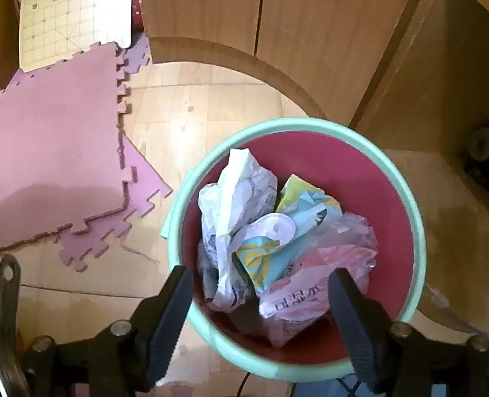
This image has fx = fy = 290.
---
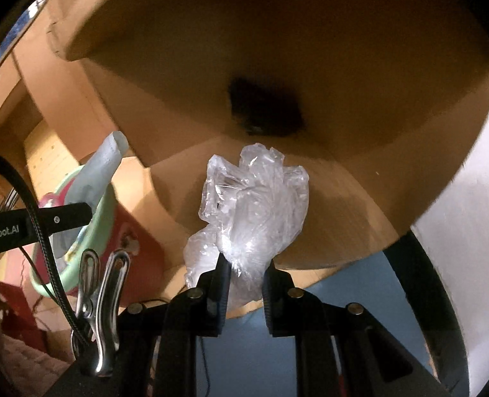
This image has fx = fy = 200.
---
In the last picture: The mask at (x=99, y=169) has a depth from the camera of 14 centimetres.
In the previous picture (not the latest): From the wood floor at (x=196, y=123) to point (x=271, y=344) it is 48 centimetres.
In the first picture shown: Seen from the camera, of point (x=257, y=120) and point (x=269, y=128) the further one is point (x=257, y=120).
